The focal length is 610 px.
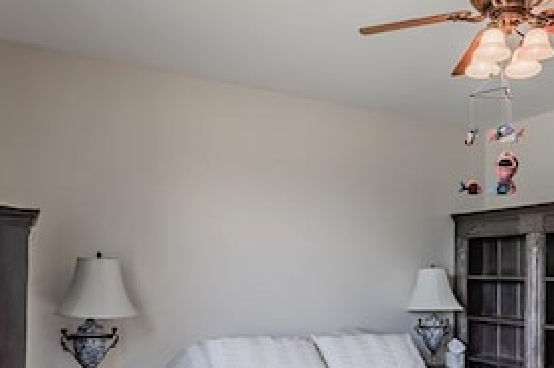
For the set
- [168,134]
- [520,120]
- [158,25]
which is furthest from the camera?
[520,120]

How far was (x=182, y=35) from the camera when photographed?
3.49 meters

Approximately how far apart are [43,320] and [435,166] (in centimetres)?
314

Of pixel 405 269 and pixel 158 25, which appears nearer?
pixel 158 25

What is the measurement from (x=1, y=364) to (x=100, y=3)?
5.75ft

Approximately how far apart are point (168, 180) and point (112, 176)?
0.35 meters

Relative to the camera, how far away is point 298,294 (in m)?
4.29

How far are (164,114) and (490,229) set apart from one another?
2.45 meters

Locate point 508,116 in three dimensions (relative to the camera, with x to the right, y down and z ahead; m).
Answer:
(1.80, -0.51, 4.70)

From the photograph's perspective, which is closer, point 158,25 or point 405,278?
point 158,25

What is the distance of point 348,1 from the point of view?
2971 mm

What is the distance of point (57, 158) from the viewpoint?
12.4 ft

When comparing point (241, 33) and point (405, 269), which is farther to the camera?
point (405, 269)

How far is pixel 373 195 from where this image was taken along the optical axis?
15.3 ft

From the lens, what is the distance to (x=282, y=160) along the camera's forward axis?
4.38 meters

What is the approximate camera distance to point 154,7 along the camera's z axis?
316 centimetres

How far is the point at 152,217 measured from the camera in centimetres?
394

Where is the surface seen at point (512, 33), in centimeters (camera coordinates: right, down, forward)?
(93, -58, 242)

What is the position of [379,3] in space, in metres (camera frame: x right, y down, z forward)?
(0.49, -0.83, 2.97)

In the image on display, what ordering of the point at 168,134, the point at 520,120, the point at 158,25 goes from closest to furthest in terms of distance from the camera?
the point at 158,25 < the point at 168,134 < the point at 520,120

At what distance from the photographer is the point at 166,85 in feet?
13.5

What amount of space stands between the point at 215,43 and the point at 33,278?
1.70m

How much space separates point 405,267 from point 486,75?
2.46m
